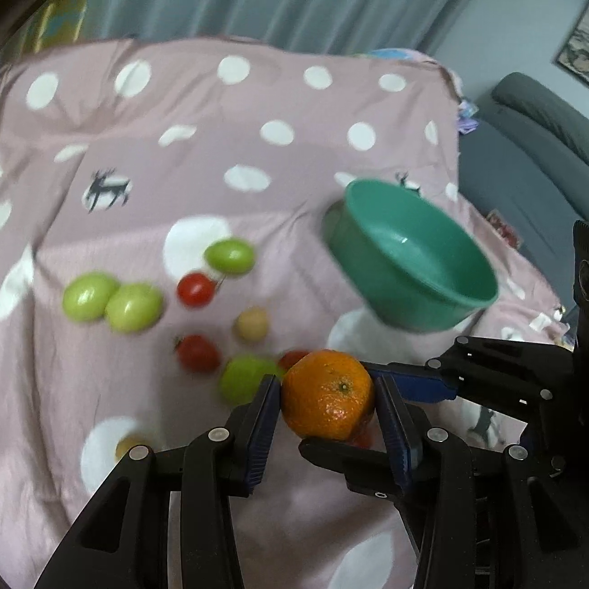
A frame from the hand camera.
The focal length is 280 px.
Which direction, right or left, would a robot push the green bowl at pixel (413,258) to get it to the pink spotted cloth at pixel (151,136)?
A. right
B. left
B. left
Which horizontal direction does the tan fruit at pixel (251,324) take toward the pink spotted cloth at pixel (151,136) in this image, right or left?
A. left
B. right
A. left
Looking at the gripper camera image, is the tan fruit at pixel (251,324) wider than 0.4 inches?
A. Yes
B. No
A. Yes
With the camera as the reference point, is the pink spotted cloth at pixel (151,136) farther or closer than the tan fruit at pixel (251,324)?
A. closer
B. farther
B. farther
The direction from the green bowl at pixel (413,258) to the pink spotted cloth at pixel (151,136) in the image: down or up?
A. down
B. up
B. up
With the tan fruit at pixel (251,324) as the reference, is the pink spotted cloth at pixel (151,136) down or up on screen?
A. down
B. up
B. up
